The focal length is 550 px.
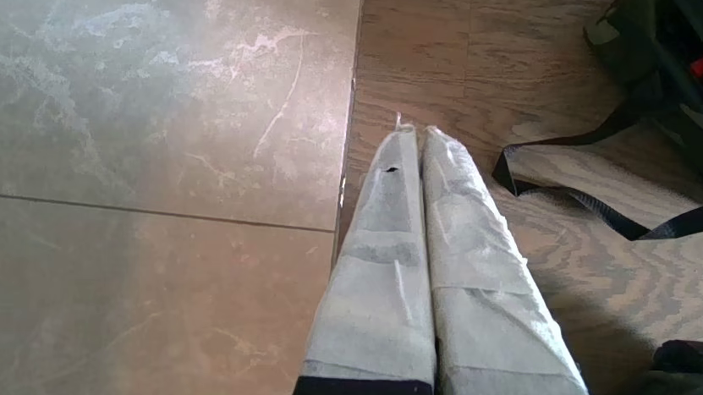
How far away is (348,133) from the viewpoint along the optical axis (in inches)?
24.58

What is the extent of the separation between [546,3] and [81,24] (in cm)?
55.6

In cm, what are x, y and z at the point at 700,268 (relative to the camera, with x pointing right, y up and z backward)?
(39.7, -8.1, -59.7)

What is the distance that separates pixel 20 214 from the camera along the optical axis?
62.7 cm

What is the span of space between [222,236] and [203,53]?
0.216m

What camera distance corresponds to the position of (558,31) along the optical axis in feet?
2.051

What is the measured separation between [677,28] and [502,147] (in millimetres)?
210

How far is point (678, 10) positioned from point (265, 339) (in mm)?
532

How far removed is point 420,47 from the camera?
2.068ft

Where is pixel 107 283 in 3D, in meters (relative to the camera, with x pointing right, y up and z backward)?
(-0.270, -0.096, -0.617)

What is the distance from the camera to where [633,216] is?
0.605 meters

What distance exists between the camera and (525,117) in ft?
2.026

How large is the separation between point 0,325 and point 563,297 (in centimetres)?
63.2

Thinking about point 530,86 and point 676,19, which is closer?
point 676,19

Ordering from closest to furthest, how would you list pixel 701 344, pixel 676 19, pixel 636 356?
pixel 676 19 < pixel 701 344 < pixel 636 356

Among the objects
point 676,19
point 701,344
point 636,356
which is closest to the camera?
point 676,19

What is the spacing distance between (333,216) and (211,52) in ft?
0.797

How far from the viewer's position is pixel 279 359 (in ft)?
1.984

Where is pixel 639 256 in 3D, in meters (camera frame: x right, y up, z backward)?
(0.327, -0.067, -0.601)

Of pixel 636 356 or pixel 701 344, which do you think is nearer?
pixel 701 344

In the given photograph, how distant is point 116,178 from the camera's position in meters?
0.626

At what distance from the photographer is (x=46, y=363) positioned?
0.614 meters

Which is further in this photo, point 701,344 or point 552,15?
point 552,15
